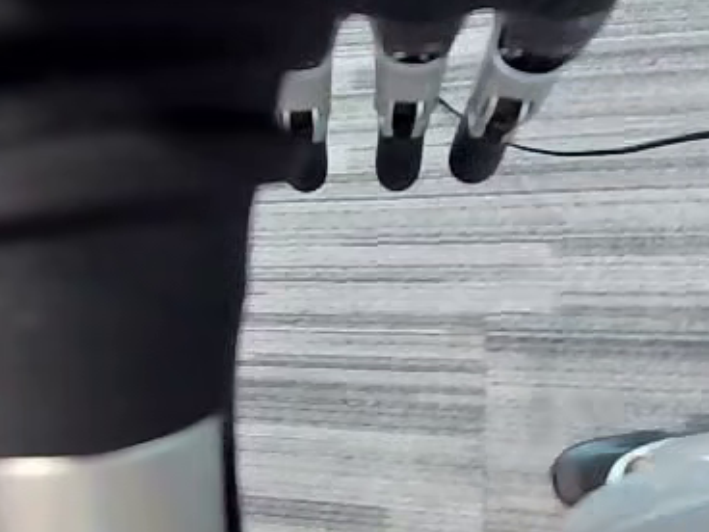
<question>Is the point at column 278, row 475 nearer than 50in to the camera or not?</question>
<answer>Yes.</answer>
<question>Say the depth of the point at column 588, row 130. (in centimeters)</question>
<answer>About 66.2cm.</answer>
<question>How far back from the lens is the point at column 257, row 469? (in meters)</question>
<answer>About 0.582m.</answer>
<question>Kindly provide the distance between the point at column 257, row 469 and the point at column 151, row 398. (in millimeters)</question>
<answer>About 576mm.</answer>
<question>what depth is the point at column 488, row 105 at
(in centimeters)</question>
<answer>About 16.0cm.</answer>
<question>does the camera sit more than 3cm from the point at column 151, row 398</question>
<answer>Yes.</answer>
